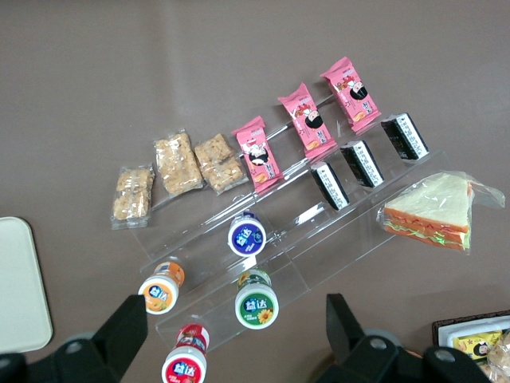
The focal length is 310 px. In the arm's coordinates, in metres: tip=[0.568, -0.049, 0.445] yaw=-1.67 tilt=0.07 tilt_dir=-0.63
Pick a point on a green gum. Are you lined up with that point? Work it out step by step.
Green gum: at (255, 306)
Where the gripper would land: (247, 203)
Error right in the picture ≈ 0.010 m
Error up in the picture ≈ -0.108 m
Picture right, in the arm's axes = (cos(yaw), sin(yaw)) = (cos(-1.67), sin(-1.67)) = (-0.099, -0.995)
Picture up, in the arm's axes = (-sin(yaw), cos(yaw)) = (0.995, -0.099)
Move = error right * picture right + error up * picture up = 0.010 * (-0.099, -0.995) + (-0.108) * (0.995, -0.099) = (-0.108, 0.001) m
Target = tip + move = (0.568, -0.049) + (-0.108, 0.001) = (0.460, -0.048) m
Length of the move = sqrt((-0.108)^2 + 0.001^2) = 0.108 m
Lined up (within 0.02 m)? 0.108 >= 0.02, so no
